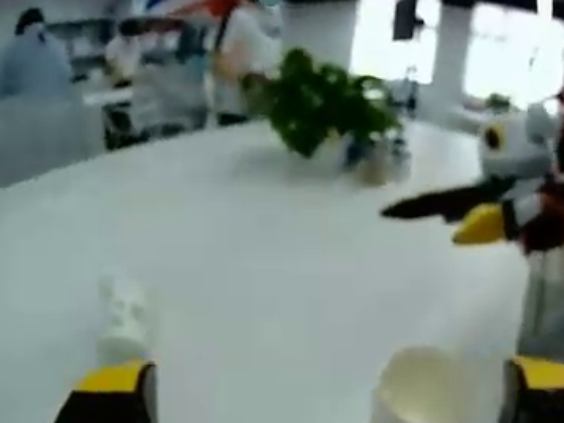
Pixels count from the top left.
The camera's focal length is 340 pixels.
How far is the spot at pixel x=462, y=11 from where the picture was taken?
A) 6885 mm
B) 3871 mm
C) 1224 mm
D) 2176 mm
B)
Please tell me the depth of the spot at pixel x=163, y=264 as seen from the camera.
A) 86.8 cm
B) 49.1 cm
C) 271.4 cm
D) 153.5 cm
B)
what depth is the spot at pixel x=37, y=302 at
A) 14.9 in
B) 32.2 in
A)
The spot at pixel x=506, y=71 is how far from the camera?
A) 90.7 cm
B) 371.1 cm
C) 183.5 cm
B)
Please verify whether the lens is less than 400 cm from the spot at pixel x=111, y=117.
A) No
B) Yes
B)
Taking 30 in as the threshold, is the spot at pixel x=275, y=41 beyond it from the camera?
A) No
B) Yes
B)
